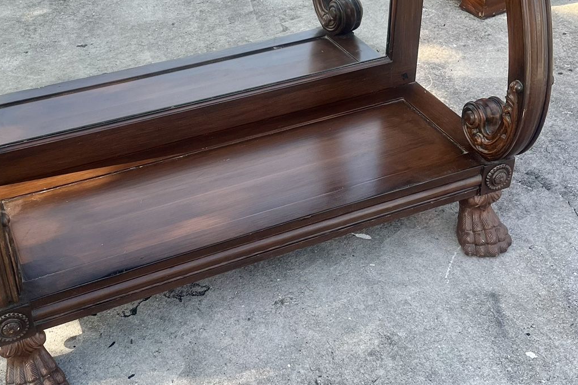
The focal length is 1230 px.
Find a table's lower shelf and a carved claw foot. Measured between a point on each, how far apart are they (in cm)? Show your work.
Table's lower shelf: pixel (235, 200), depth ≈ 212.6 cm
Carved claw foot: pixel (32, 376), depth ≈ 196.0 cm
Difference across the image ≈ 42.1 cm
Depth difference = 212.6 - 196.0 = 16.6 cm
Total distance = sqrt(difference across the image^2 + depth difference^2) = sqrt(42.1^2 + 16.6^2) = 45.3 cm
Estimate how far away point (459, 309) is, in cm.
212.6
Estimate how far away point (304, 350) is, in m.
2.06
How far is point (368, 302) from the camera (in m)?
2.14
